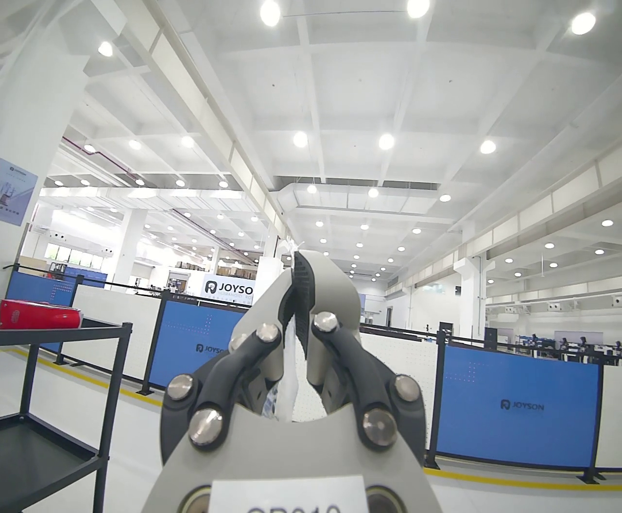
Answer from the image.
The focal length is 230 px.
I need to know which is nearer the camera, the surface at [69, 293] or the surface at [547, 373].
surface at [547, 373]
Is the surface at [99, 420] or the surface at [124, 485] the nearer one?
surface at [124, 485]
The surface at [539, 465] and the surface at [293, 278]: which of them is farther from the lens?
surface at [539, 465]
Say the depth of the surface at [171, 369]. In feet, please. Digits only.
7.9
